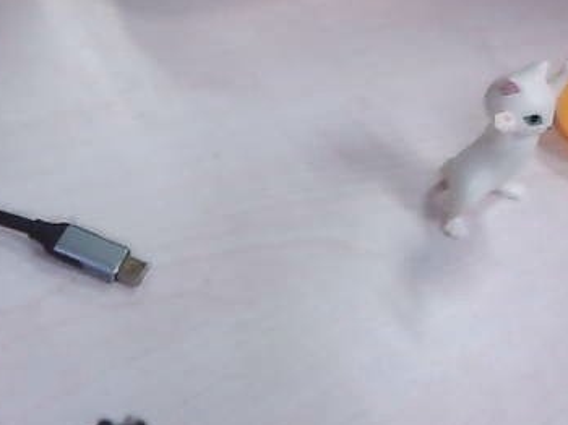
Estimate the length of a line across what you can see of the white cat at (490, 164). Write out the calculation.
Real span ~ 6.0 cm
Endpoints: (456, 238), (540, 62)
Span in the image = sqrt((540 - 456)**2 + (238 - 62)**2) = 195 px
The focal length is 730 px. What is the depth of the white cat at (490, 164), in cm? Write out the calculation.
Distance from the camera = focal length * real span / span in the image = 730 * 6.0 / 195 = 22.5 cm
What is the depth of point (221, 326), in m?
0.21
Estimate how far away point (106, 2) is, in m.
0.32
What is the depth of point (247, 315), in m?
0.21
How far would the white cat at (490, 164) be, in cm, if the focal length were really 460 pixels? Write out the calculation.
Distance from the camera = focal length * real span / span in the image = 460 * 6.0 / 195 = 14.2 cm
